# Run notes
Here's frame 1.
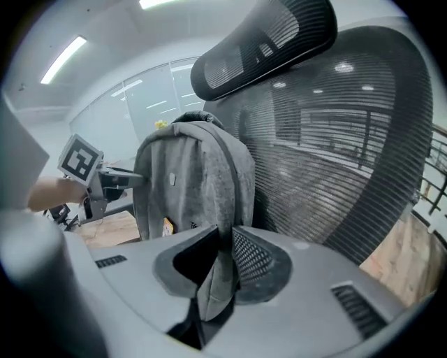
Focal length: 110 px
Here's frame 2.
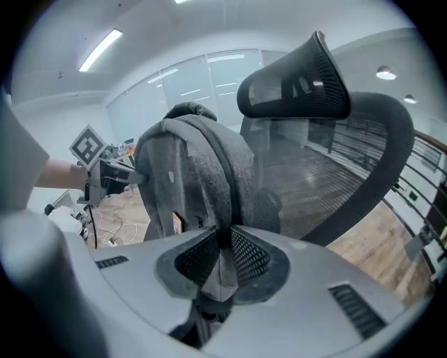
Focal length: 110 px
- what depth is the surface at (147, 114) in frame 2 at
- 205 centimetres.
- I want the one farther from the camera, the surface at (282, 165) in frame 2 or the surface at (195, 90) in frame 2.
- The surface at (195, 90) in frame 2.
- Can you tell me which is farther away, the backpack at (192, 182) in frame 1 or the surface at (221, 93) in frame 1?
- The surface at (221, 93) in frame 1.
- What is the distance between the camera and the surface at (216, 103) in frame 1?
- 29 centimetres.
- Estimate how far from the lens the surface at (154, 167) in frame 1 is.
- 18 centimetres.
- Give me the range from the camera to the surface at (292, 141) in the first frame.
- 12 centimetres.
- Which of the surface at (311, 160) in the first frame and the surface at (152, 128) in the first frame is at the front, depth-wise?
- The surface at (311, 160) in the first frame.
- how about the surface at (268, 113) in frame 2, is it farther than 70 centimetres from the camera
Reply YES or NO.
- NO.
